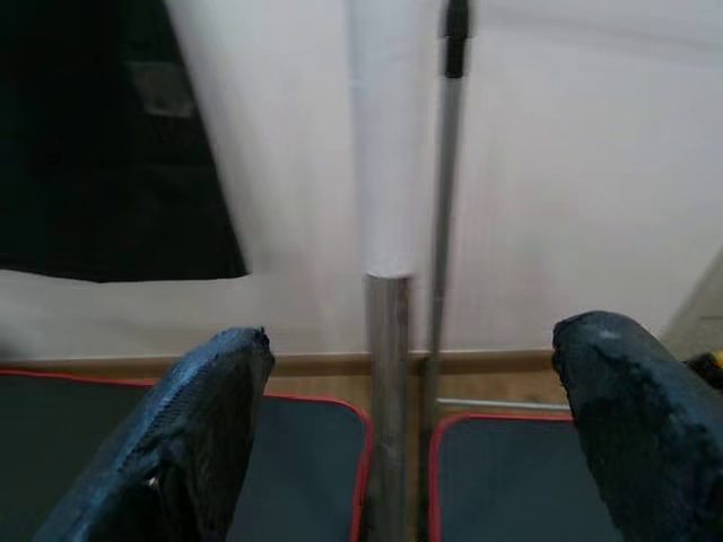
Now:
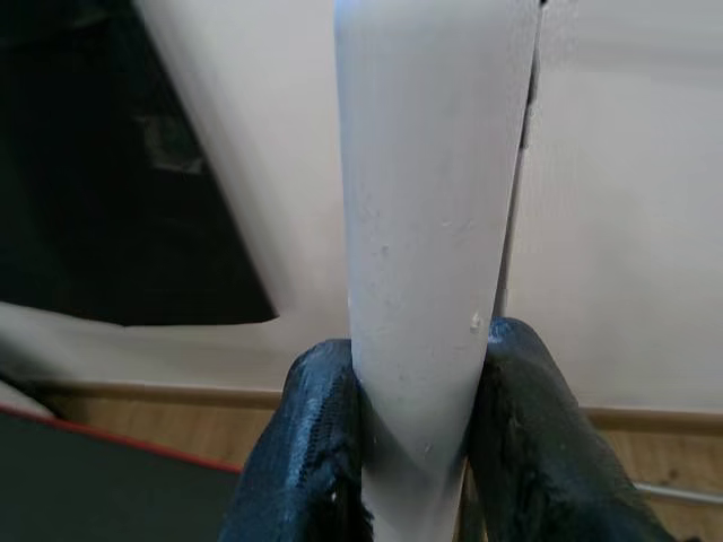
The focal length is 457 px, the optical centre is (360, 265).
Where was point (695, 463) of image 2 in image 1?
hidden
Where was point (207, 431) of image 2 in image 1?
hidden
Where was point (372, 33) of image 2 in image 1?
out of view
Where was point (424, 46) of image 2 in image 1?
out of view
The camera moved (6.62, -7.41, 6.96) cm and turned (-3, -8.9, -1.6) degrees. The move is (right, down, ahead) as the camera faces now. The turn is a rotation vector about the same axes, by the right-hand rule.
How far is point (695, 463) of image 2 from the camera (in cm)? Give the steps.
Match in image 1: hidden, so can't triangulate
Depth ≈ 82.1 cm
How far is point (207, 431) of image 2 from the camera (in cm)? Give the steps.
Match in image 1: hidden, so can't triangulate
Depth ≈ 95.4 cm
